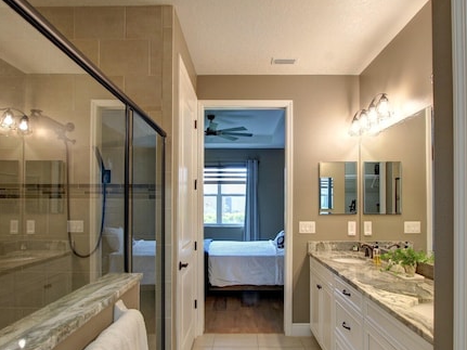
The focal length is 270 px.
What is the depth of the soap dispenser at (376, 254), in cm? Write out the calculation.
Endpoints: (376, 243), (377, 266)
True size ≈ 20.0 cm
Apparent size = √((377 − 376)² + (266 − 243)²) = 23 px
Distance from the camera = focal length × true size / apparent size = 270 × 20.0 / 23 = 234.8 cm
